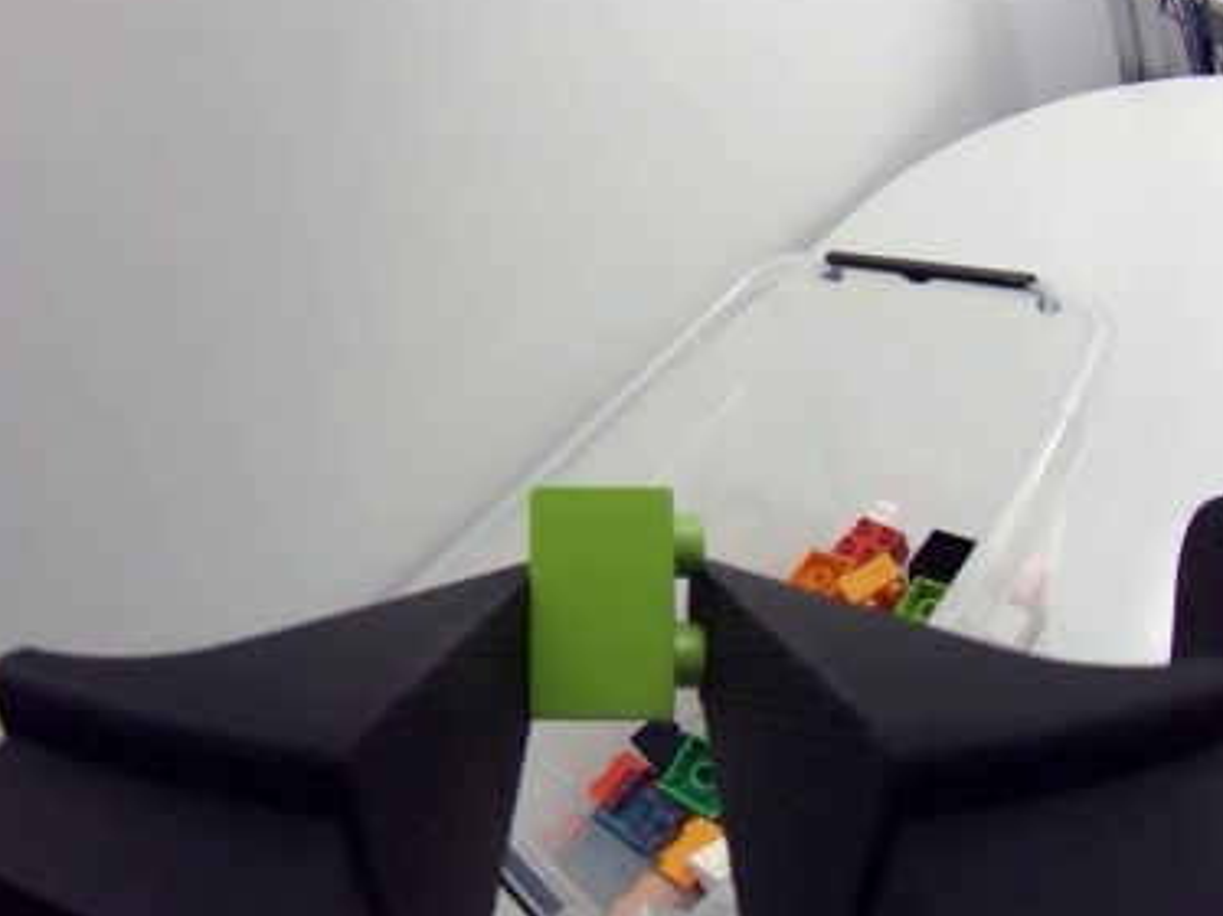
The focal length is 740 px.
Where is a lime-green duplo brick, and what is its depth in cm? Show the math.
Position in the image: (593, 554)
Edges: (616, 485), (616, 718)
Apparent span = 718 − 485 = 233 px
Physical span ≈ 3.1 cm
Distance = focal length × physical span / apparent span = 740 × 3.1 / 233 = 9.8 cm
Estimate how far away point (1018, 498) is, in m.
0.193
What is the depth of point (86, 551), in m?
0.424
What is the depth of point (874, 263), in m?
0.315
